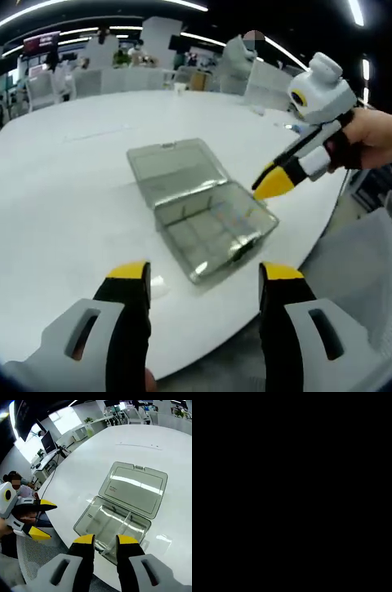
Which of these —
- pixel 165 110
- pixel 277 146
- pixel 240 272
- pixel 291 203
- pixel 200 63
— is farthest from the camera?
pixel 200 63

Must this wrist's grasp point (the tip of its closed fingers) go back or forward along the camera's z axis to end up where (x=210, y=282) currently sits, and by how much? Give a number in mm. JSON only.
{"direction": "forward", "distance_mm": 91}

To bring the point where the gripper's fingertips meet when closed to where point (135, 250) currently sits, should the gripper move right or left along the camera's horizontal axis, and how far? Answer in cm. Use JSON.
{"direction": "left", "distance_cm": 9.0}

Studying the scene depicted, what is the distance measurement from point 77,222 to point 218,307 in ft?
0.826

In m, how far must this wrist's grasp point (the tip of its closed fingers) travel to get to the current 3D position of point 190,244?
0.133

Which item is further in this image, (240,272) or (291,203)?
(291,203)

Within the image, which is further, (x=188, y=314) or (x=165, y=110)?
(x=165, y=110)

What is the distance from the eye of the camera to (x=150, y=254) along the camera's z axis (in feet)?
0.765

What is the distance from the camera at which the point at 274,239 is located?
0.288m

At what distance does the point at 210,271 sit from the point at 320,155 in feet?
0.573

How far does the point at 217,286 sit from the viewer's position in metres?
0.215

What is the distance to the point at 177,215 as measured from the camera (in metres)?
0.278

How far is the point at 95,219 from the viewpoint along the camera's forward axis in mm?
252

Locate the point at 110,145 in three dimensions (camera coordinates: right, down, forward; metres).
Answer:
(-0.231, -0.133, 0.415)

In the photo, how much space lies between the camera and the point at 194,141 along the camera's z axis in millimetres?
349

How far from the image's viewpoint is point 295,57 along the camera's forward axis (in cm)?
307.1

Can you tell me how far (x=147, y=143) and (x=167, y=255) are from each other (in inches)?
12.86

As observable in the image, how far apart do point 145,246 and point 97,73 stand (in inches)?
70.15

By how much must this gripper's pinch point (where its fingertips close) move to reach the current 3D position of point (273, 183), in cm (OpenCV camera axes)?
(8.7, -6.0, 5.8)

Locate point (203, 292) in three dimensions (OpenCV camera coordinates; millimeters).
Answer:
(9, 129, 205)

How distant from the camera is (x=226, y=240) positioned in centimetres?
27.2

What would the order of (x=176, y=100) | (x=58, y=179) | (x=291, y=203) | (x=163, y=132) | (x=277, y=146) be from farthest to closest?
(x=176, y=100), (x=277, y=146), (x=163, y=132), (x=291, y=203), (x=58, y=179)

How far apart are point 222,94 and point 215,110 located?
67.3 cm

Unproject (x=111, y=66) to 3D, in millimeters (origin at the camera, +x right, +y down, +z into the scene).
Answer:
(-1137, -1684, 1609)

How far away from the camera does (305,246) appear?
0.928 feet

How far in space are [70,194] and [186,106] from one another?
702mm

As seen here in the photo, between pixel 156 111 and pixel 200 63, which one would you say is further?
pixel 200 63
